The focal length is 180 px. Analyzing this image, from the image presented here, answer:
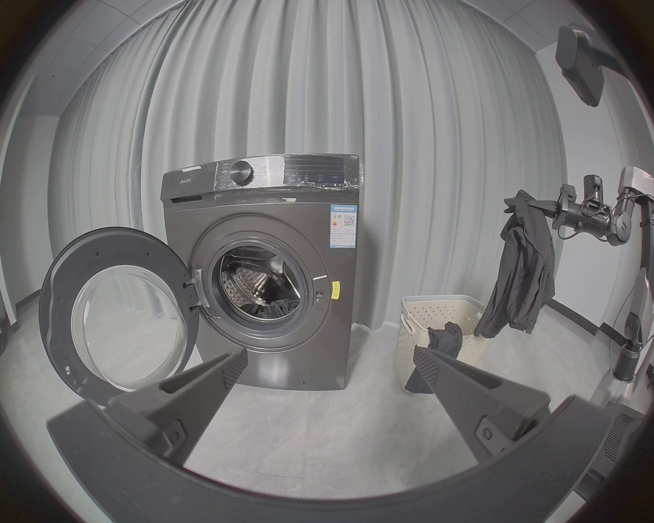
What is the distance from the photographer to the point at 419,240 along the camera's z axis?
0.888 meters

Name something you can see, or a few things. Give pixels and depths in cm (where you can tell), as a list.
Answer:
- drum (259,286): 84.8 cm
- open door (123,314)

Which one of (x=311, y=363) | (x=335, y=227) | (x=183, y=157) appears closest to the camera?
(x=335, y=227)

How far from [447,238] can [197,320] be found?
3.966ft

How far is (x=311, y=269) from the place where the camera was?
48.7cm

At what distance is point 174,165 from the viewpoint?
73.9 cm

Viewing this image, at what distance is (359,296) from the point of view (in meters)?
1.049

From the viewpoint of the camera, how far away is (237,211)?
1.405 ft

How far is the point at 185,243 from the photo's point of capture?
452 millimetres

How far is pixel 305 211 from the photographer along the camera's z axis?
433mm

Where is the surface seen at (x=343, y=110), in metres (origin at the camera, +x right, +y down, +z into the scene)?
(0.082, -0.721, 0.686)

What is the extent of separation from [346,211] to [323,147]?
0.593 meters

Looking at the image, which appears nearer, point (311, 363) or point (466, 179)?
point (311, 363)

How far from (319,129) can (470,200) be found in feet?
3.099

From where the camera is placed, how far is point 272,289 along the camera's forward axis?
2.819ft

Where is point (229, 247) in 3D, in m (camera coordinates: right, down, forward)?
(-0.272, -0.040, 0.458)

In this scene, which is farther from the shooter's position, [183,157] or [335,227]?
[183,157]

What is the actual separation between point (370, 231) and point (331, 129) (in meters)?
0.577
